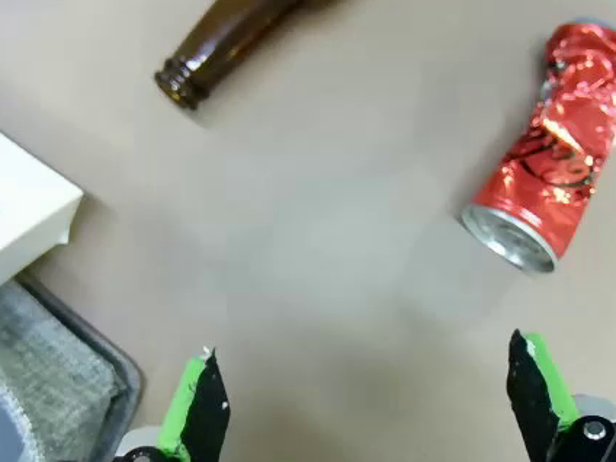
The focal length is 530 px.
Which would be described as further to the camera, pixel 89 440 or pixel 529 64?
pixel 529 64

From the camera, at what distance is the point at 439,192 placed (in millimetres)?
250

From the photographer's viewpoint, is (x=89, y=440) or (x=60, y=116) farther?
(x=60, y=116)

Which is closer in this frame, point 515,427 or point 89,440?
point 89,440

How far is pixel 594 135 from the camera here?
8.52 inches

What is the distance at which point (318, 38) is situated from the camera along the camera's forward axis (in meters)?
0.253

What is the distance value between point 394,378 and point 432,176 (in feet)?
0.323

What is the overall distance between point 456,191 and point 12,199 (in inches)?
7.89

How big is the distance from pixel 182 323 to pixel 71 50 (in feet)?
0.488

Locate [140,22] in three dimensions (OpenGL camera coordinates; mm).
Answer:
(-87, 106, -247)

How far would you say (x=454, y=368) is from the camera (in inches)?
9.48

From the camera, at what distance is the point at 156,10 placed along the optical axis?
248 mm

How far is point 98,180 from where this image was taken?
237 mm

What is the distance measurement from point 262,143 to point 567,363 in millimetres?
191

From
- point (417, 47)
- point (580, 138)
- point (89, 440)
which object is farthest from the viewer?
point (417, 47)

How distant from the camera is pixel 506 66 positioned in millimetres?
260

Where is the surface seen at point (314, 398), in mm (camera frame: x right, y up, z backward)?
(2, -77, -235)

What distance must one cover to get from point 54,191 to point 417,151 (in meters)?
0.168

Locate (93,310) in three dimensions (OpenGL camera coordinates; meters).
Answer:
(-0.100, -0.036, -0.230)

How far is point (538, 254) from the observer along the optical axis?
0.233m

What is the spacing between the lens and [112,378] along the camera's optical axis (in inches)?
7.96

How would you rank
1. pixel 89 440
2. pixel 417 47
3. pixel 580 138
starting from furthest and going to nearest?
1. pixel 417 47
2. pixel 580 138
3. pixel 89 440

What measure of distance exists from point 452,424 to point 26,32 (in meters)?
0.297
